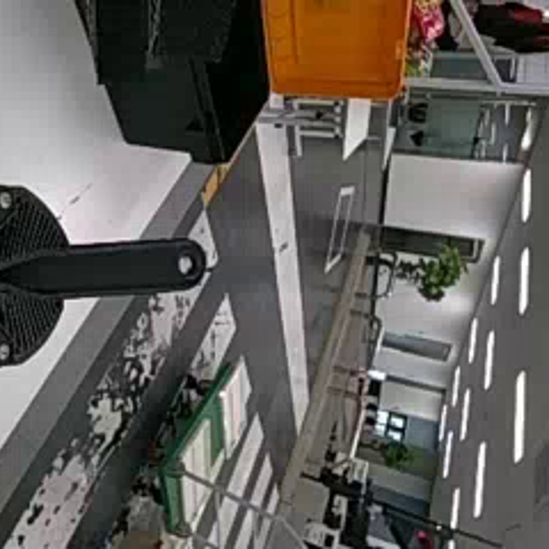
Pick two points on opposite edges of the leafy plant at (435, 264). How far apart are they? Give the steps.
Physical span ≈ 84.4 cm
Edge pixels: (417, 285), (450, 247)
Span in the image = √((450 − 417)² + (285 − 247)²) = 50 px
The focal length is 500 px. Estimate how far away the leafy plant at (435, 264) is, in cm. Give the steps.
Depth = focal length × physical span ÷ span in the image = 500 × 84.4 ÷ 50 = 844.0 cm
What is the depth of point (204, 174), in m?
2.644
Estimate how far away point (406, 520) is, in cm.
608.5
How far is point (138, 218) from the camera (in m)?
0.713
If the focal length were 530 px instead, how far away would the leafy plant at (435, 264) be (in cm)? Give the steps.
Depth = focal length × physical span ÷ span in the image = 530 × 84.4 ÷ 50 = 894.6 cm
